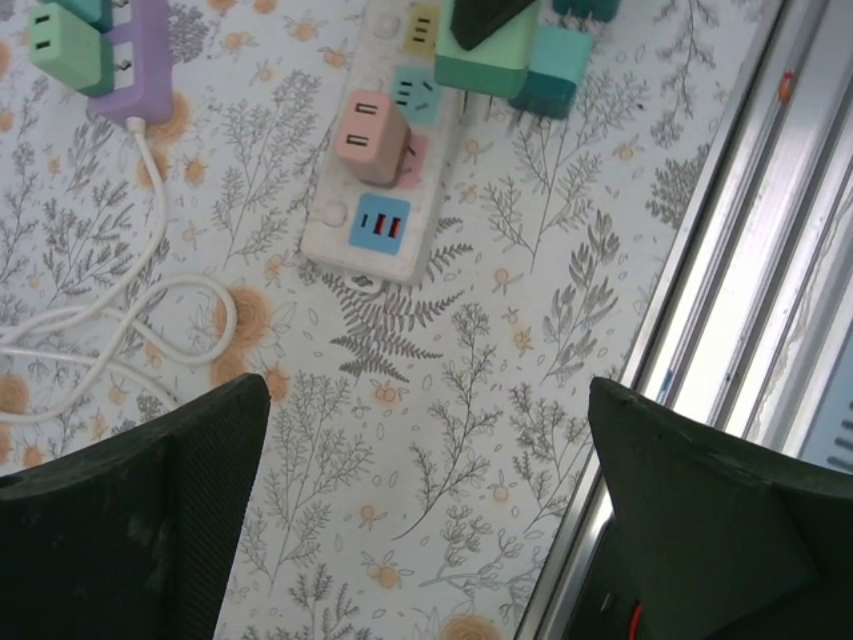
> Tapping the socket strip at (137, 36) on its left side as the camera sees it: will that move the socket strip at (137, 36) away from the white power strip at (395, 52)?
no
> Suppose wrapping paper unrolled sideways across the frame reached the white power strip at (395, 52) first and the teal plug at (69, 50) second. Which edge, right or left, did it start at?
right
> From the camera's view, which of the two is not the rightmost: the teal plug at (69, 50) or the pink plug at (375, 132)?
the teal plug
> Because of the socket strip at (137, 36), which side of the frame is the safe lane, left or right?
right
